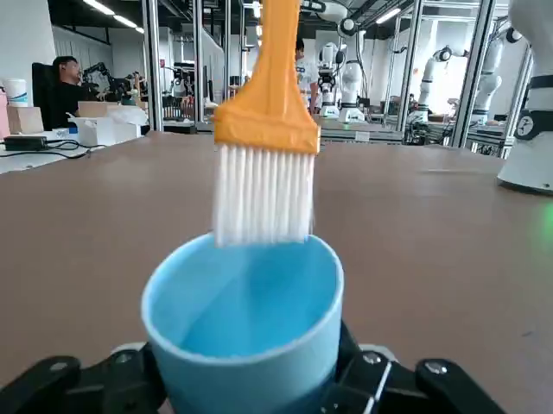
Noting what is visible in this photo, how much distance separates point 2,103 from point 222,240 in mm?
1264

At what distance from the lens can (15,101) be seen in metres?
1.12

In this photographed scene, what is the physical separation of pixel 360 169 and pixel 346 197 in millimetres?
267

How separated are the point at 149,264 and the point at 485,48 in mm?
1365

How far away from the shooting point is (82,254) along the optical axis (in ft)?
1.01

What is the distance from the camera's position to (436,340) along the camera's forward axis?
21.7cm

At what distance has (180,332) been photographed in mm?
127

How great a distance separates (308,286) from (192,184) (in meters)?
0.47

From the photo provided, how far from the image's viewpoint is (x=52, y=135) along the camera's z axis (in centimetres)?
106.6

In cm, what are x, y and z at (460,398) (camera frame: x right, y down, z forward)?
(4.7, 4.8, 8.5)

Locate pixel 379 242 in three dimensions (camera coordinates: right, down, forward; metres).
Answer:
(0.111, 0.034, 0.367)

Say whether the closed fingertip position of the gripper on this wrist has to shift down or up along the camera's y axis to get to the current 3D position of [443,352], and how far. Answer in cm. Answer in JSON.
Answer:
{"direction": "down", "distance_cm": 3.6}

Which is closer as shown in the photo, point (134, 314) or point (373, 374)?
point (373, 374)

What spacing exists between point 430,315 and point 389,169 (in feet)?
1.96

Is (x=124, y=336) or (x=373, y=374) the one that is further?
(x=124, y=336)

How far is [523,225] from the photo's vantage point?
44.7cm

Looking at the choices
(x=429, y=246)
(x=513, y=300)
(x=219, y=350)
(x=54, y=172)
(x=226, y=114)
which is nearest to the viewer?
(x=226, y=114)

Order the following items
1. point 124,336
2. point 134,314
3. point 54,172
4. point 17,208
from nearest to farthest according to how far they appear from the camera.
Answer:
1. point 124,336
2. point 134,314
3. point 17,208
4. point 54,172

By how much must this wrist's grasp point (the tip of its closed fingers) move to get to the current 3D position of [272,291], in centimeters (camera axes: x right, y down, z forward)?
(0.6, -1.6, -0.9)

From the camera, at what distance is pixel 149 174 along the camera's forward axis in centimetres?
62.8

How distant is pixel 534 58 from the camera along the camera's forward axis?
617 millimetres

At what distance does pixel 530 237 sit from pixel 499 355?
0.27 metres

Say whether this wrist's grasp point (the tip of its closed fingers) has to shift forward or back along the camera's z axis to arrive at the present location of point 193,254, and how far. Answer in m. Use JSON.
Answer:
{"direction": "back", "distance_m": 0.025}

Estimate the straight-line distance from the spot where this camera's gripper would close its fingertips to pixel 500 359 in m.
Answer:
0.16

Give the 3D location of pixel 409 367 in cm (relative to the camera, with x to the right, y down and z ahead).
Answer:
(7.6, 9.0, 19.2)

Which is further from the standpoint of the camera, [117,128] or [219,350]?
[117,128]

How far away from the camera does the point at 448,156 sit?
105.5cm
